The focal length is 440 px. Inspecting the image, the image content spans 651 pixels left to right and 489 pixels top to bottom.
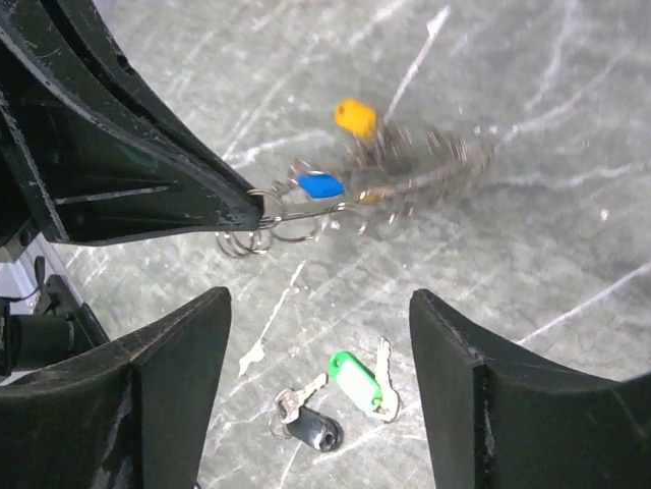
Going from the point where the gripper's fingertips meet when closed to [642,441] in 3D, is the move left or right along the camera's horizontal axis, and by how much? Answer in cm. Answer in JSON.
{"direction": "right", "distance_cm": 3.2}

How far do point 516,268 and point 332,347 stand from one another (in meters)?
0.141

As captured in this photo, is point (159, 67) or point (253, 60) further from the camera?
point (159, 67)

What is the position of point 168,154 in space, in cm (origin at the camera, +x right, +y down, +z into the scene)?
(-6.1, -3.5, 17.1)

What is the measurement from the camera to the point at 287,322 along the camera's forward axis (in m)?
0.353

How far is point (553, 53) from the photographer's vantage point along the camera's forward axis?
26.5cm

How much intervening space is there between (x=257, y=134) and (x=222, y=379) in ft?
0.721

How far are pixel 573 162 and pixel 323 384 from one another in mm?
220

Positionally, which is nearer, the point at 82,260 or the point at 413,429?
the point at 413,429

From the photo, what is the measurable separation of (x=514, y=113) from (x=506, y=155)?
0.089ft

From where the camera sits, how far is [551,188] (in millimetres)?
254

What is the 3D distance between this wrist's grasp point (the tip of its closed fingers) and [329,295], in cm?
18.5

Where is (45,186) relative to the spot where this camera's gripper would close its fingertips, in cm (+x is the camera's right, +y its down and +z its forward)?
(-10.3, -4.0, 1.7)

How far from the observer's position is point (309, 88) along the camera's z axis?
37.7 cm

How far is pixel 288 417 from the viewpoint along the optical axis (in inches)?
13.11

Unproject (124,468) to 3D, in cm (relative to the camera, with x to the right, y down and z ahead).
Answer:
(-3.5, 3.9, 7.7)

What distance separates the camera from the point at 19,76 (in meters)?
0.145

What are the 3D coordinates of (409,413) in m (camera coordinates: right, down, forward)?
(0.054, 0.109, 0.283)

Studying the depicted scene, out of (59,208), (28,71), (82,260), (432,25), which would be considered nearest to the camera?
(28,71)

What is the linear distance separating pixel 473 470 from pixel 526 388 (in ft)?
0.095

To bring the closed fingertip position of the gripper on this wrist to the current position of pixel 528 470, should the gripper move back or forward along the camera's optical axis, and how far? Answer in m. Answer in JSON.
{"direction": "back", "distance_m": 0.089}

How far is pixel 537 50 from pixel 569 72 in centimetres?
2.6

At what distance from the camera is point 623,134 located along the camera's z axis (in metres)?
0.237

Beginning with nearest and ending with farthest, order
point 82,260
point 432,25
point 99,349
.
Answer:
point 99,349 → point 432,25 → point 82,260

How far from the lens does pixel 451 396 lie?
9.7 centimetres

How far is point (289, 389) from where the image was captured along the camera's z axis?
0.340m

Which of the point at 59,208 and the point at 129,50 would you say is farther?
the point at 129,50
